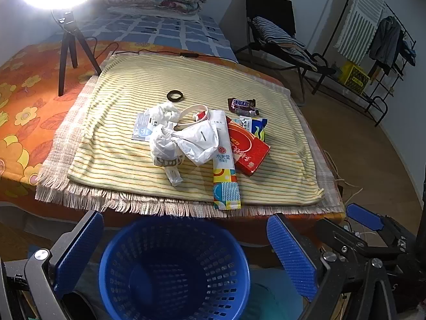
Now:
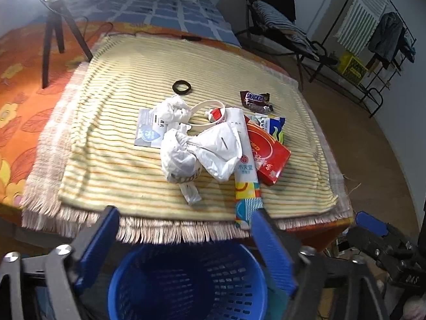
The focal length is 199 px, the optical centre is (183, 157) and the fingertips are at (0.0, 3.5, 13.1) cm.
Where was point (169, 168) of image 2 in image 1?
[155, 153]
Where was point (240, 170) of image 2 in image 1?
[217, 159]
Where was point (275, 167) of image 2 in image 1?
[254, 160]
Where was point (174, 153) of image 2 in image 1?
[158, 140]
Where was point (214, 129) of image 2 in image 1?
[196, 125]
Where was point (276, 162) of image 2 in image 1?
[255, 155]
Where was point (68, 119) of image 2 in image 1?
[80, 120]
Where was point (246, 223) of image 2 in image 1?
[223, 204]
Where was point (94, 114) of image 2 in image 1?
[101, 116]
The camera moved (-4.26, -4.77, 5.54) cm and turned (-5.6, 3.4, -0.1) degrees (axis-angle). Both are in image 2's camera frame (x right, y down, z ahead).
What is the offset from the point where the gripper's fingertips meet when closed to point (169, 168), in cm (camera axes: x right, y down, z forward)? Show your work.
In image 1: (155, 153)
Lens distortion: small
With the camera's turn undone = (155, 153) rotated by (5.6, -3.4, 0.1) degrees = (143, 133)
Disparity in y = 133 - 168 = -35 px
Pixels from centre = 133 - 157 = -24 px
Depth = (focal length * move down - pixels from centre * move ahead) / disparity = (199 * (-4.77) - (-24) * 5.54) / (-35) = (-949.23 - (-132.96)) / (-35) = -816.27 / (-35) = 23.3 cm
Right of the camera = (x - centre x) * depth / focal length = (169 - 183) * 23.3 / 199 = -1.6 cm
Down from the camera = (y - centre y) * depth / focal length = (168 - 157) * 23.3 / 199 = 1.3 cm
From the fingertips = (right, down, depth) - fingertips = (-1.6, 1.3, 23.3) - (0.0, 3.5, 13.1) = (-1.6, -2.2, 10.2) cm
Between the fingers? no
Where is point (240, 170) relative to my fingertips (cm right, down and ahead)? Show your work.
In image 1: (217, 159)
Lens distortion: small
With the camera's turn undone = (217, 159) rotated by (5.6, -3.4, 0.1) degrees = (205, 140)
Disparity in x = 205 - 240 = -35 px
Pixels from centre = 205 - 183 = 22 px
Depth = (focal length * move right - pixels from centre * move ahead) / disparity = (199 * (-4.26) - 22 * 5.54) / (-35) = (-847.74 - 121.88) / (-35) = -969.62 / (-35) = 27.7 cm
Right of the camera ~ 8.1 cm
Down from the camera ~ 1.9 cm
From the fingertips = (right, down, depth) - fingertips = (8.1, 1.9, 27.7) - (0.0, 3.5, 13.1) = (8.1, -1.6, 14.6) cm
Between the fingers? no
